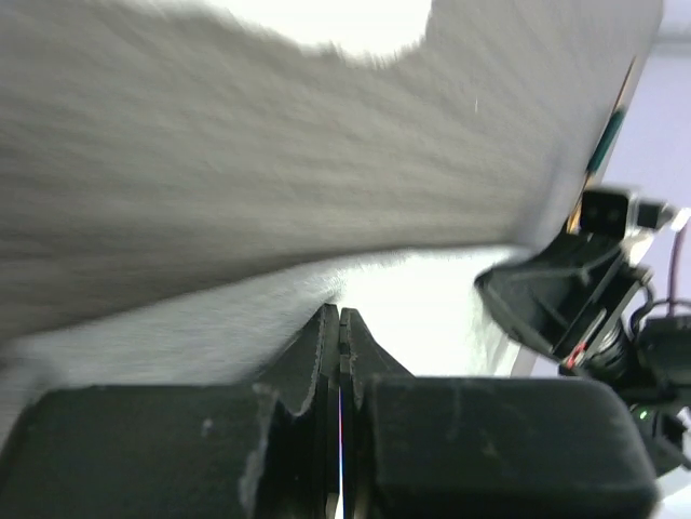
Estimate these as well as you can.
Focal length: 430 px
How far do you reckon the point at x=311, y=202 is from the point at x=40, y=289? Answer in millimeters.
75 millimeters
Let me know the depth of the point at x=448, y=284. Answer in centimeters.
24.9 centimeters
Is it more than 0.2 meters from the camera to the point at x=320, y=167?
no
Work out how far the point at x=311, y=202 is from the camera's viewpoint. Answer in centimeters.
13.2 centimeters
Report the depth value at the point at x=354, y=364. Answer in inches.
3.5 inches
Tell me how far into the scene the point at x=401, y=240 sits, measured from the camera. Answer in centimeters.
18.8 centimeters
